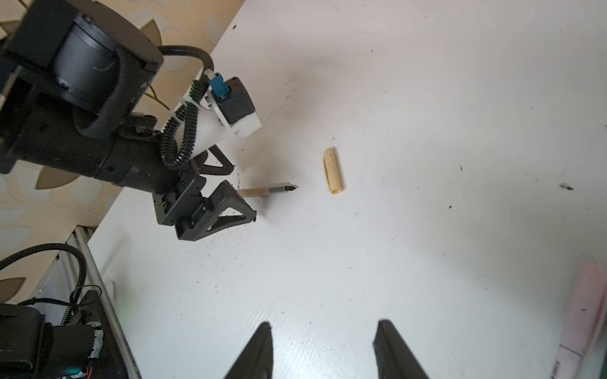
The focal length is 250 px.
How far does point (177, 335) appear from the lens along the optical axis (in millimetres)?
356

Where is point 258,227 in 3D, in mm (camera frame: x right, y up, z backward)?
(-59, -48, -349)

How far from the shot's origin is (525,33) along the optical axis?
0.253m

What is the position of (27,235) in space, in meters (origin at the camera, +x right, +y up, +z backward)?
(-0.574, -0.091, -0.585)

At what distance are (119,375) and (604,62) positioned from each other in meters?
0.644

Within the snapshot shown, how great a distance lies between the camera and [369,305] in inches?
9.47

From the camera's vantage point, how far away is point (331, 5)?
44.6 cm

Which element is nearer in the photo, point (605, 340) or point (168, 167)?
point (605, 340)

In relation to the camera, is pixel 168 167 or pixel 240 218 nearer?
pixel 168 167

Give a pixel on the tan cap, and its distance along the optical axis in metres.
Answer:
[332, 171], 0.306 metres

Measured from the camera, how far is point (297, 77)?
16.64 inches

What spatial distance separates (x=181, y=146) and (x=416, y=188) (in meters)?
0.235

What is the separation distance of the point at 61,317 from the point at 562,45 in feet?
2.686

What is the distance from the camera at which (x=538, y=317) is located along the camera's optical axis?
0.174 m

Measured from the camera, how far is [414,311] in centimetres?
21.9

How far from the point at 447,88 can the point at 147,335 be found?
506mm

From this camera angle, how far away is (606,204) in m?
0.175

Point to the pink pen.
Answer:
(584, 324)

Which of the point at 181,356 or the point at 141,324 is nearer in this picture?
the point at 181,356
